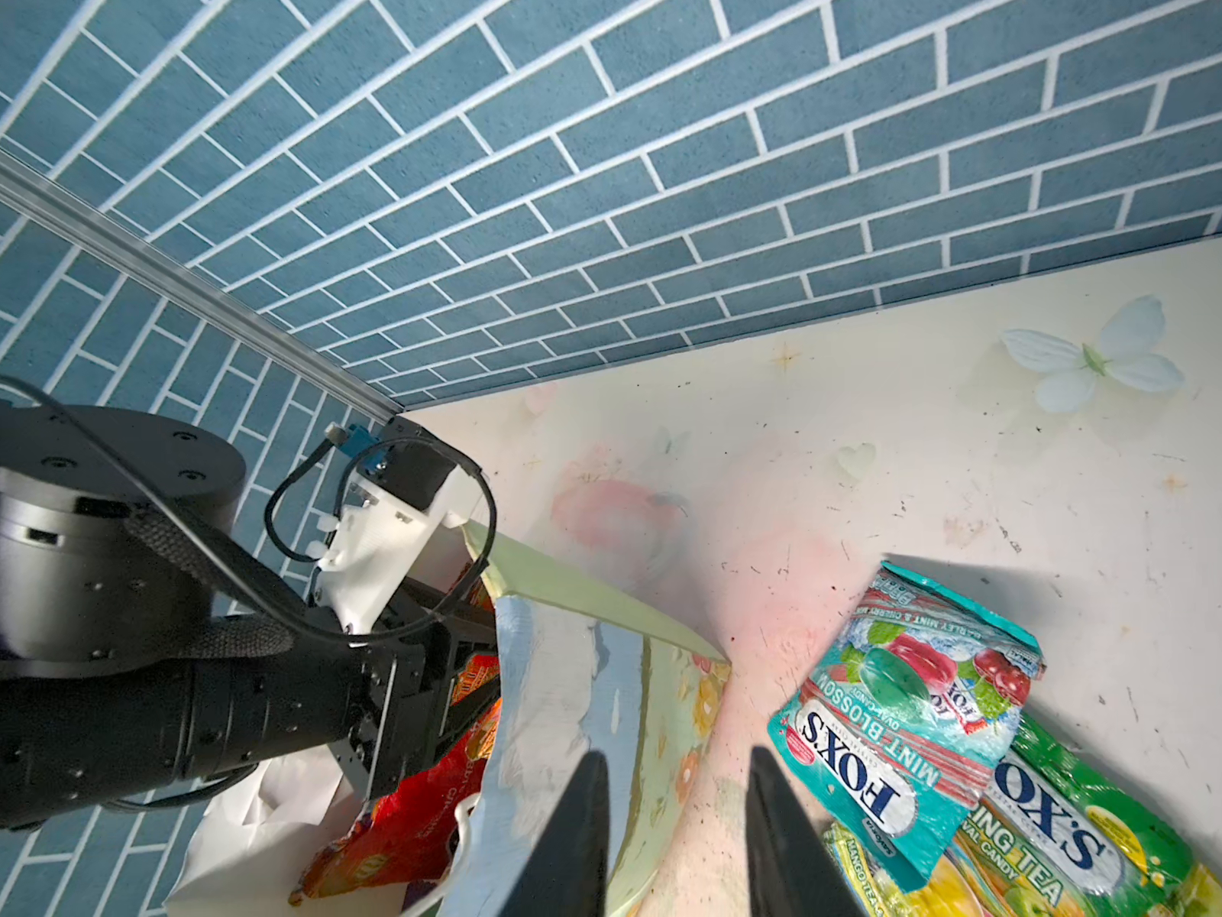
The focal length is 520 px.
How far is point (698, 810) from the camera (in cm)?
40.5
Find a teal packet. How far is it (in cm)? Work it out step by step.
Pixel: (892, 733)
Edges: (837, 819), (977, 603)
Span in pixels = sqrt((977 - 837)**2 + (819 - 603)**2) = 257 px
True span ~ 16.2 cm
Depth = focal length * true span / span in pixels = 520 * 16.2 / 257 = 32.8 cm
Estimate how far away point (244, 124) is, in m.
0.445
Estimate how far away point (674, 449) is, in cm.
56.4
